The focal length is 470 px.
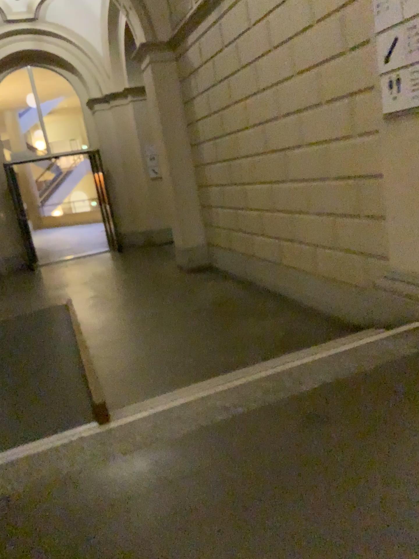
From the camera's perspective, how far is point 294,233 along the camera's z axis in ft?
14.4

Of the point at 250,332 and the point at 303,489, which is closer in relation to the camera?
the point at 303,489

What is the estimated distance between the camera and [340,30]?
10.2 ft

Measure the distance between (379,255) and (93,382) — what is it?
2070 mm

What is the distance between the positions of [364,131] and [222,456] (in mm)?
2315

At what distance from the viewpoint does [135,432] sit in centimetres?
203

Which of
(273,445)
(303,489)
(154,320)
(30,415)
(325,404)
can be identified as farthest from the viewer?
(154,320)

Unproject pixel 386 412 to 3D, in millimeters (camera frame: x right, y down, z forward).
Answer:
(709, 555, 1869)

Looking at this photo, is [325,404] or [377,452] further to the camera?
[325,404]

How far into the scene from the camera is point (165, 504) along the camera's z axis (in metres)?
1.57

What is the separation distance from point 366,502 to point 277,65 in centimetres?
350

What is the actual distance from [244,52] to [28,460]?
3944 mm

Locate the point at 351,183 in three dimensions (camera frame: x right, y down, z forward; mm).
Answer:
(1031, -649, 3385)

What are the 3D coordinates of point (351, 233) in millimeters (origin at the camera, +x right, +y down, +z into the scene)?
(1077, -299, 3533)

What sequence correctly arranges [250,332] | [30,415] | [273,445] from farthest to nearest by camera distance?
[250,332] → [30,415] → [273,445]

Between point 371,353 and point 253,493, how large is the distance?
1138mm

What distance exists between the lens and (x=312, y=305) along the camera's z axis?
4.34 meters

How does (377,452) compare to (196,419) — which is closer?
(377,452)

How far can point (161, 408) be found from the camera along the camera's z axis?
222 cm

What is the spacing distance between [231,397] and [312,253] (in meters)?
2.27

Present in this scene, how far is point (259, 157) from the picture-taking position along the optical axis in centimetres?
466

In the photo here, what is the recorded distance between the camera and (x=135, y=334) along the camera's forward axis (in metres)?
4.47

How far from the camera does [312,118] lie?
364cm
